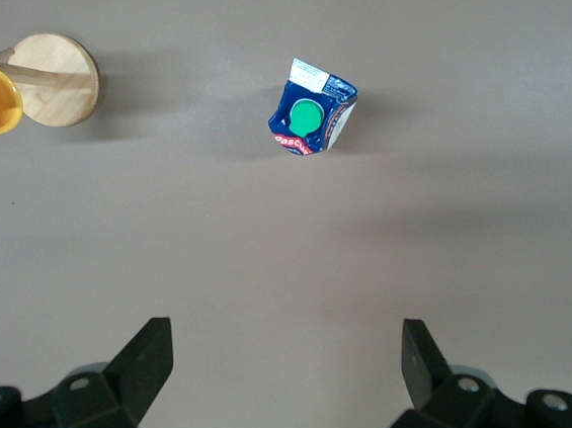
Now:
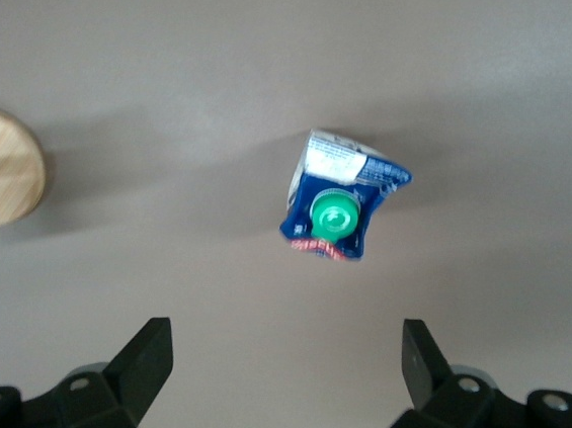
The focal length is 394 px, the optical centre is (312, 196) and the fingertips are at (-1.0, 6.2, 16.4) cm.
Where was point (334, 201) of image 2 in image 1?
[306, 107]
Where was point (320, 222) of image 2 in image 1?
[296, 120]
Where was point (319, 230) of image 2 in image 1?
[295, 126]
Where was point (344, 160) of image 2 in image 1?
[314, 76]
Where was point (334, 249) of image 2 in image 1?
[304, 143]
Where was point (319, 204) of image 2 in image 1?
[296, 108]
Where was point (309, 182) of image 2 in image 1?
[290, 88]
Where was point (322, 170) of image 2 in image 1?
[299, 81]
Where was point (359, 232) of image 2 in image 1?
[321, 129]
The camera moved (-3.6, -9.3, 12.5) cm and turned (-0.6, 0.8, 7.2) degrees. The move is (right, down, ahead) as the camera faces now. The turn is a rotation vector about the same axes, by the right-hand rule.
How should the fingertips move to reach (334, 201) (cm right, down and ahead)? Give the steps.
Same point in image 1: (306, 107)
Lens distortion: small
Without the rotation = (306, 107) rotated by (0.6, -0.8, -7.2) degrees = (289, 104)
Parallax in y = 104 - 201 = -97 px
Pixels from centre = 104 - 196 = -92 px
Depth = (focal length * move down - pixels from centre * move ahead) / parallax = (394 * (-9.3) - (-92) * 12.5) / (-97) = (-3664.2 - (-1150)) / (-97) = -2514.2 / (-97) = 25.9 cm
Right of the camera = (x - centre x) * depth / focal length = (334 - 312) * 25.9 / 394 = 1.4 cm
Down from the camera = (y - centre y) * depth / focal length = (201 - 196) * 25.9 / 394 = 0.3 cm
From the fingertips = (right, down, depth) - fingertips = (1.4, 0.3, 25.9) - (-1.0, 6.2, 16.4) = (2.4, -5.9, 9.5) cm
Between the fingers? no
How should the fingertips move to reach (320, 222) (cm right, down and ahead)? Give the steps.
Same point in image 1: (296, 120)
Lens distortion: small
Without the rotation = (296, 120) rotated by (0.6, -0.8, -7.2) degrees = (281, 119)
Parallax in y = 119 - 222 = -103 px
Pixels from centre = 119 - 196 = -77 px
Depth = (focal length * move down - pixels from centre * move ahead) / parallax = (394 * (-9.3) - (-77) * 12.5) / (-103) = (-3664.2 - (-962.5)) / (-103) = -2701.7 / (-103) = 26.2 cm
Right of the camera = (x - centre x) * depth / focal length = (320 - 312) * 26.2 / 394 = 0.5 cm
Down from the camera = (y - centre y) * depth / focal length = (222 - 196) * 26.2 / 394 = 1.7 cm
From the fingertips = (right, down, depth) - fingertips = (0.5, 1.7, 26.2) - (-1.0, 6.2, 16.4) = (1.5, -4.5, 9.8) cm
Between the fingers? no
